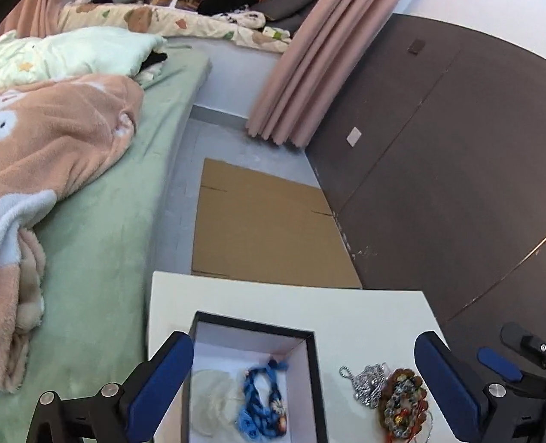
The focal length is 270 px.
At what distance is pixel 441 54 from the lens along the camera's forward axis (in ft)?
2.700

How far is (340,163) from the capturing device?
139.0 cm

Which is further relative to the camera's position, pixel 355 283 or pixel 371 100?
pixel 371 100

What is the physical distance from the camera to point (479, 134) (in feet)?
2.166

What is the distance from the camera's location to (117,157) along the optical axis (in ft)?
1.175

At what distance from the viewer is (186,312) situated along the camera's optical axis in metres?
0.242

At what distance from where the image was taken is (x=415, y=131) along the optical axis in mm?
939

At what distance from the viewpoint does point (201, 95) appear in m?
1.483

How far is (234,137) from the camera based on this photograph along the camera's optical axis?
1.588 m

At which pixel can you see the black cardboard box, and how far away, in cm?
(316, 392), 17.9 cm

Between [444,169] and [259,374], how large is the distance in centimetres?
90.4

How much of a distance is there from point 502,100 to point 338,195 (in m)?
0.940

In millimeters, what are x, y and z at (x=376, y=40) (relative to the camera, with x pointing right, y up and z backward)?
(585, 1156, -1275)

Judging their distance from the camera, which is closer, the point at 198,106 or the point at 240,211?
the point at 240,211

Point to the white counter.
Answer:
(300,305)

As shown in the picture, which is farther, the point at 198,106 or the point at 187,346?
the point at 198,106

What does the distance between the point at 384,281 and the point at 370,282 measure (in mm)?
82

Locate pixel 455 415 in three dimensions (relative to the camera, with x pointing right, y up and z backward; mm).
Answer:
(59, -62, -53)

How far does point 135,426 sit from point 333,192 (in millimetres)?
1419
